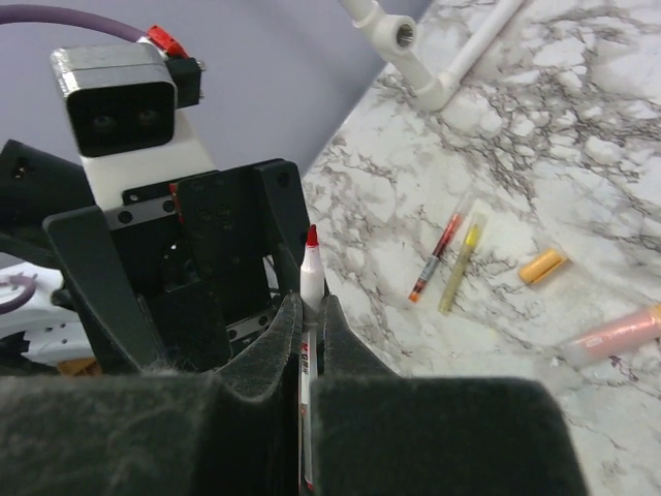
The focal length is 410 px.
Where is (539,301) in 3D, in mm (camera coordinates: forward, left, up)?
(388, -198, -48)

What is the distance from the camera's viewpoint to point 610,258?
0.360 m

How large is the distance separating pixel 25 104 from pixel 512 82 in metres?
0.612

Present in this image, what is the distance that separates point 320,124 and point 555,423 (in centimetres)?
73.8

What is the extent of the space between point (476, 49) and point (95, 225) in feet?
1.731

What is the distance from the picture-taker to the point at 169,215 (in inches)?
7.58

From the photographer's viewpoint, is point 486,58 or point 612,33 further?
point 486,58

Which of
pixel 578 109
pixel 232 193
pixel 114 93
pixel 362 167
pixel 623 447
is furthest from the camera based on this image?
pixel 362 167

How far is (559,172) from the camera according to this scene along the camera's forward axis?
418 mm

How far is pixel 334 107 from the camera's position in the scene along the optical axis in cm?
72.3

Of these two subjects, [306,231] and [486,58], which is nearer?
[306,231]

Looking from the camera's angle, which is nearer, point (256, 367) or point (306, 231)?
point (256, 367)

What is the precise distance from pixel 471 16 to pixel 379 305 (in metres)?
0.439

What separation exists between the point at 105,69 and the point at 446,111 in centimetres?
47.6

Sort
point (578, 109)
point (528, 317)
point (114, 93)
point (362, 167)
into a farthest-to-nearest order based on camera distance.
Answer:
point (362, 167) > point (578, 109) > point (528, 317) > point (114, 93)

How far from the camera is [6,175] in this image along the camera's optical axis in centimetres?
20.8

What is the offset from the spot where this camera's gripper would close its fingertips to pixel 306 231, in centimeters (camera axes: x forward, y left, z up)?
(5.6, 0.8, 2.9)

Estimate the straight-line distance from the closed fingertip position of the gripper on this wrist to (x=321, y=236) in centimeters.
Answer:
47.8

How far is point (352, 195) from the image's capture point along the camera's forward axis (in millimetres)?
612

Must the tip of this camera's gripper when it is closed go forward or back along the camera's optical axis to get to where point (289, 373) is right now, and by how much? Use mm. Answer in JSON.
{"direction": "back", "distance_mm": 70}

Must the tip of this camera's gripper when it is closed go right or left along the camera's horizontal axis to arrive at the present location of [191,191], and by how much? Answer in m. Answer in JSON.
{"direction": "left", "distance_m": 0.061}

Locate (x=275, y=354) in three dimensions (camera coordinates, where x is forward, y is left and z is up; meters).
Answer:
(0.090, 0.013, -0.023)

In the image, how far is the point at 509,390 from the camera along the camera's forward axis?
0.033 m

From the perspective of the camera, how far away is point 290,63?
25.39 inches

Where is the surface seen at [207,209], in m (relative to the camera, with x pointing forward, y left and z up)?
(0.196, 0.061, 0.020)

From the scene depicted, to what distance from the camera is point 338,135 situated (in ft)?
2.257

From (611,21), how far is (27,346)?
0.728m
